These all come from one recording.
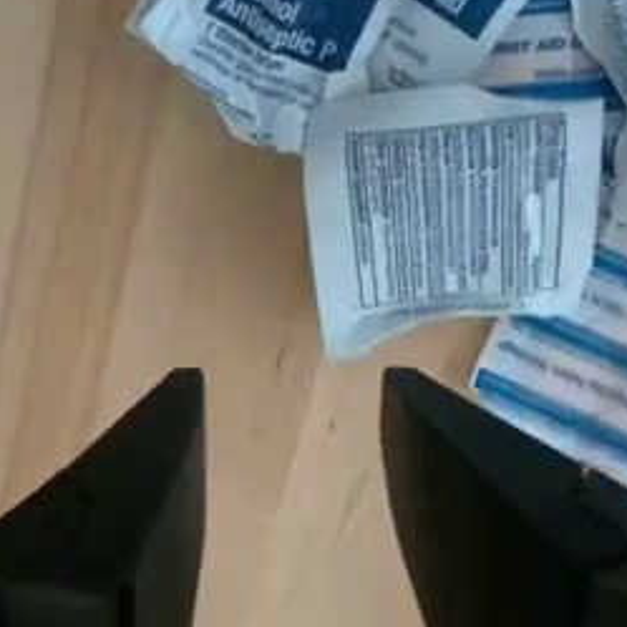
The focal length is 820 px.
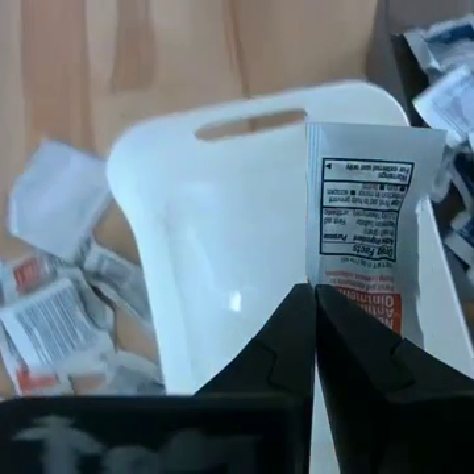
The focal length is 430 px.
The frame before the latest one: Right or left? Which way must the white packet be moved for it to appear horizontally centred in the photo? left
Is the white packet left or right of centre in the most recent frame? left
